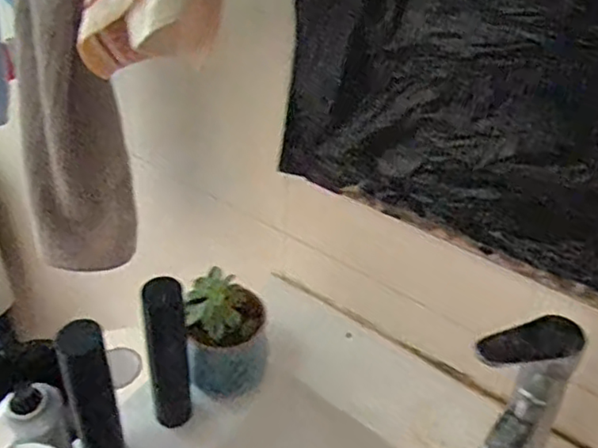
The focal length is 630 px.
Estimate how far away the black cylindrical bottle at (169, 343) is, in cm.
63.2
